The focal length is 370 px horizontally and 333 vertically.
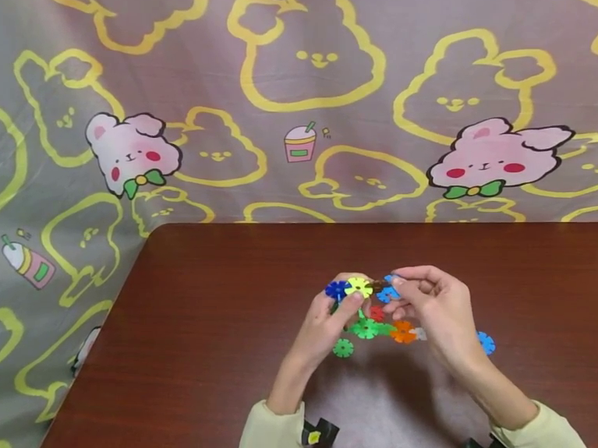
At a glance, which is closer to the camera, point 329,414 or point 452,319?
point 452,319

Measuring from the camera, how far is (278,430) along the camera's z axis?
40.0 centimetres

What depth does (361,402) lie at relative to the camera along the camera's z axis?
53.7cm

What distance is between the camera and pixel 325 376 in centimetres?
57.4

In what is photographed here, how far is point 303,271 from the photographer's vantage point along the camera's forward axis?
73.6 centimetres

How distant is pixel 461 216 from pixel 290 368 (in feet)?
1.65

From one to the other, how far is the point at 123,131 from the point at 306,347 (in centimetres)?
51.0

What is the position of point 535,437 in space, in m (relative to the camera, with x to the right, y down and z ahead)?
(0.217, 0.217, 0.345)

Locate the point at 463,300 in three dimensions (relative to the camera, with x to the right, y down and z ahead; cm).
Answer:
(17.3, 8.9, 39.1)

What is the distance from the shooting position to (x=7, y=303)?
410mm

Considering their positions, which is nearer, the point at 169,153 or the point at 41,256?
the point at 41,256

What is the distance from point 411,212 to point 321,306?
0.39 meters

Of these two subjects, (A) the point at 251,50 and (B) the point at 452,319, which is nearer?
(B) the point at 452,319

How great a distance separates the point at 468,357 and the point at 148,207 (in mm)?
667

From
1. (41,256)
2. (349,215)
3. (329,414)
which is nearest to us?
(41,256)

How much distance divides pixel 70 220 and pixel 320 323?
40.9 cm

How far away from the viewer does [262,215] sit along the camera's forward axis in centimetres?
79.8

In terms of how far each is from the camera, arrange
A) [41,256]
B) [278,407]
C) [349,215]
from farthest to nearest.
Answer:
[349,215]
[41,256]
[278,407]

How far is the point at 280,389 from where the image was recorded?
0.42 metres

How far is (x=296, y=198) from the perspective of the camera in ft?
2.39

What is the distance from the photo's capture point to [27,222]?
45.5cm

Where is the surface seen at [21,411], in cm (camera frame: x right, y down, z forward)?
(-37.6, 28.2, 49.4)

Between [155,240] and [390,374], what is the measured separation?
1.854 ft
